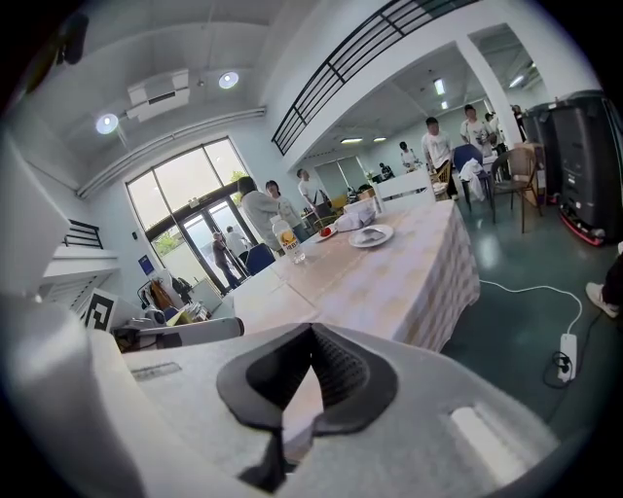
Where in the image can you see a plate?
(385,231)

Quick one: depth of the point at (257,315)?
1.1 ft.

